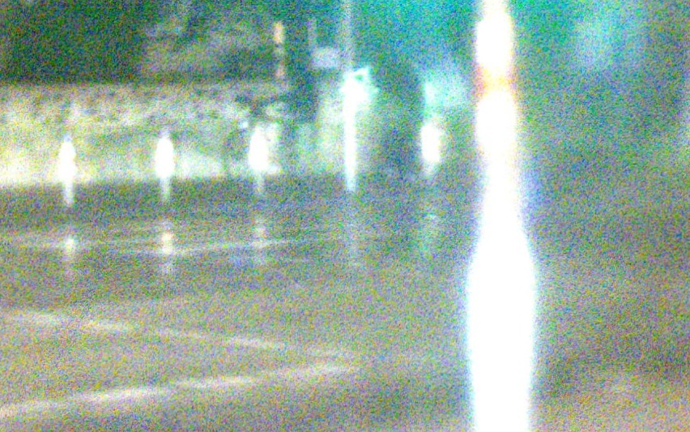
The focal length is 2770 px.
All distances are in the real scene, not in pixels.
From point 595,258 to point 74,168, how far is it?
2374 cm

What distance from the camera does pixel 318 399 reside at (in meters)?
13.9

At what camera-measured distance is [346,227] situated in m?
10.4

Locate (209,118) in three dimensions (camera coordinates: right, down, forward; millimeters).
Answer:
(-1885, -1340, 38586)

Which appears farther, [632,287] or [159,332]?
[159,332]

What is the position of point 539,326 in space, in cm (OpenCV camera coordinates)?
(73, 41, 1042)

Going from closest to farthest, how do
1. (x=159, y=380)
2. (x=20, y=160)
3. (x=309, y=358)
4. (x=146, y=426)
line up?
(x=146, y=426) → (x=159, y=380) → (x=309, y=358) → (x=20, y=160)

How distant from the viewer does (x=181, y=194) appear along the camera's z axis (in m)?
34.2

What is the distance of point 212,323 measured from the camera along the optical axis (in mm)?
17544

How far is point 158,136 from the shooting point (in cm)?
3797

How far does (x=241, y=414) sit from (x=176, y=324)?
441 centimetres

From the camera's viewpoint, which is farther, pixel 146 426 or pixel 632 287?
pixel 146 426

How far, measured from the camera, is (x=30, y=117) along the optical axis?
3644 cm

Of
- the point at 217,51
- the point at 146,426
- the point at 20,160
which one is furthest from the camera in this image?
the point at 217,51

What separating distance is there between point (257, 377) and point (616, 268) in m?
4.35

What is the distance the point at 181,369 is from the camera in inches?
589

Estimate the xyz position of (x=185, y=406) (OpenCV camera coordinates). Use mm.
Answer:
(-762, 903, 13304)

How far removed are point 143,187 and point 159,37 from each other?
4.58m

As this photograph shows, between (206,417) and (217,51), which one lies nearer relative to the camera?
(206,417)

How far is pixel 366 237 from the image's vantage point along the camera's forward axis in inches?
410

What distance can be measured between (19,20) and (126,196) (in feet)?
15.7

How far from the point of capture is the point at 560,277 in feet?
34.2

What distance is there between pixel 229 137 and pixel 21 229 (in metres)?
7.26
